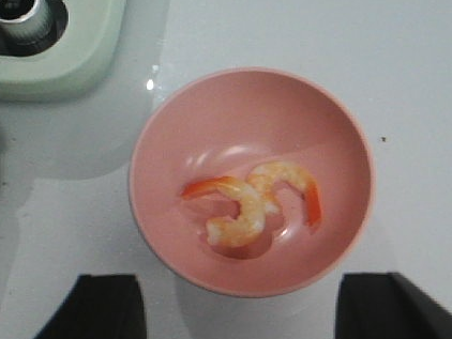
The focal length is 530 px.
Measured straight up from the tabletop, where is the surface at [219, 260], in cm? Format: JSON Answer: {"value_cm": 1.5}
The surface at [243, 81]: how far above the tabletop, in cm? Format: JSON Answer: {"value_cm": 5.2}
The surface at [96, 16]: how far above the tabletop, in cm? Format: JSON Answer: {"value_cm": 5.8}
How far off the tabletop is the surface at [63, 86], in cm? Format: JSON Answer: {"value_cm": 4.7}
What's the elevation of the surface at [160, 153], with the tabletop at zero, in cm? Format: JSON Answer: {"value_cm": 4.2}
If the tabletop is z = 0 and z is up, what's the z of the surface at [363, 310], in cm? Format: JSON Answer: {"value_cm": 22.8}
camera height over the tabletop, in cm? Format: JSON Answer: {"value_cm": 32.9}
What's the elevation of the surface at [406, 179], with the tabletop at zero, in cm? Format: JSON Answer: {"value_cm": 0.0}
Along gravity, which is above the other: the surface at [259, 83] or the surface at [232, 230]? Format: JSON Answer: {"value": "surface at [259, 83]"}
